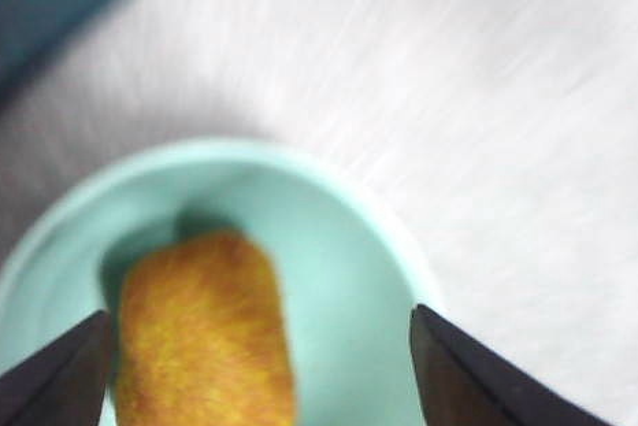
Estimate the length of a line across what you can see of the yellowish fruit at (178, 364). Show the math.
Physical size ≈ 4.7 cm
Opposite edges: (118, 374), (288, 346)
Size in the image = √((288 - 118)² + (374 - 346)²) = 172 px
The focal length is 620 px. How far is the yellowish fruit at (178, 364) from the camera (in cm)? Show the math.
Depth = focal length × physical size / size in the image = 620 × 4.7 / 172 = 16.9 cm
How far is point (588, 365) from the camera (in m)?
0.237
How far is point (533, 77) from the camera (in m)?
0.247
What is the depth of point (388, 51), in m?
0.235
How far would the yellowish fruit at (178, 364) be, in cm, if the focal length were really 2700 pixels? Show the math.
Depth = focal length × physical size / size in the image = 2700 × 4.7 / 172 = 73.8 cm
